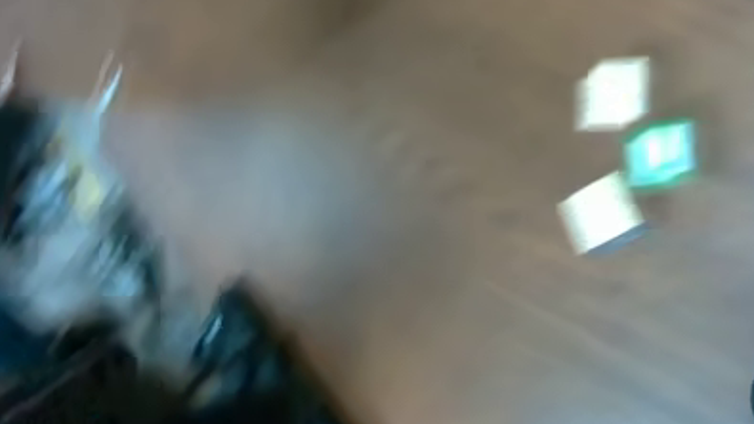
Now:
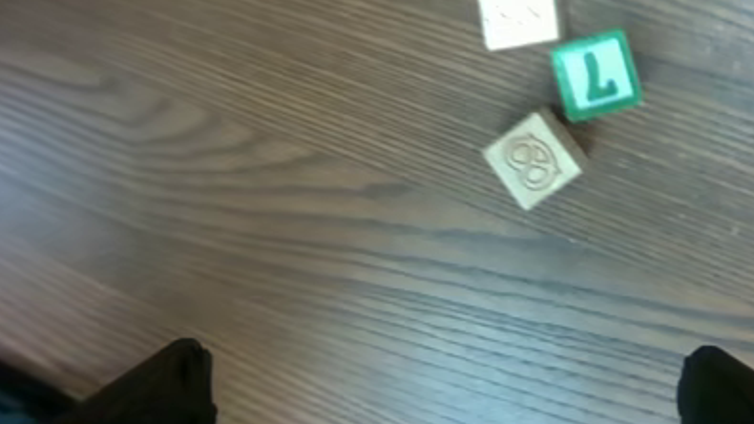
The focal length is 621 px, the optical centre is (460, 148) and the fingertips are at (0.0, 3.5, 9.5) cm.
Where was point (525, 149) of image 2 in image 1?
[594, 200]
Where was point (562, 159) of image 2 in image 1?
[619, 213]
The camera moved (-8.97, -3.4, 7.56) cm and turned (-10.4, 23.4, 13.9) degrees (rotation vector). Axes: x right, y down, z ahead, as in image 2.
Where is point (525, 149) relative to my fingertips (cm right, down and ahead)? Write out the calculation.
In image 1: (594, 200)
Lens distortion: small
With the camera's turn undone = (594, 200) rotated by (10.4, -23.4, -13.9) degrees = (333, 84)
Parallax in x = 333 - 525 = -192 px
Pixels from centre = 333 - 460 = -127 px
Depth = (focal length * move right - pixels from centre * move ahead) / parallax = (621 * (-8.97) - (-127) * 7.56) / (-192) = (-5570.37 - (-960.12)) / (-192) = -4610.25 / (-192) = 24.0 cm
Right of the camera = (x - centre x) * depth / focal length = (525 - 460) * 24.0 / 621 = 2.5 cm
Down from the camera = (y - centre y) * depth / focal length = (149 - 148) * 24.0 / 621 = 0.0 cm
From the fingertips = (right, down, depth) - fingertips = (2.5, 0.0, 24.0) - (0.0, 3.5, 9.5) = (2.5, -3.5, 14.5) cm
Would closing now pinch that exact spot? no
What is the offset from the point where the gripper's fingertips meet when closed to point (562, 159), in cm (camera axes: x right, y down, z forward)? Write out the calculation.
In image 1: (619, 213)
Lens distortion: small
With the camera's turn undone = (619, 213) rotated by (10.4, -23.4, -13.9) degrees = (360, 91)
Parallax in x = 360 - 562 = -202 px
Pixels from centre = 360 - 460 = -100 px
Depth = (focal length * move right - pixels from centre * move ahead) / parallax = (621 * (-8.97) - (-100) * 7.56) / (-202) = (-5570.37 - (-756)) / (-202) = -4814.37 / (-202) = 23.8 cm
Right of the camera = (x - centre x) * depth / focal length = (562 - 460) * 23.8 / 621 = 3.9 cm
Down from the camera = (y - centre y) * depth / focal length = (159 - 148) * 23.8 / 621 = 0.4 cm
From the fingertips = (right, down, depth) - fingertips = (3.9, 0.4, 23.8) - (0.0, 3.5, 9.5) = (3.9, -3.1, 14.3) cm
Would closing now pinch that exact spot? no
